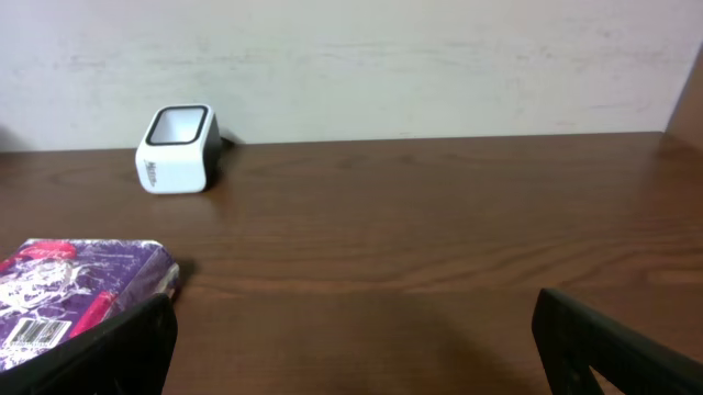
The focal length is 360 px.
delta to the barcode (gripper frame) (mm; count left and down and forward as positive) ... [+197, +101, +94]
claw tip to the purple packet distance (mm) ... 258
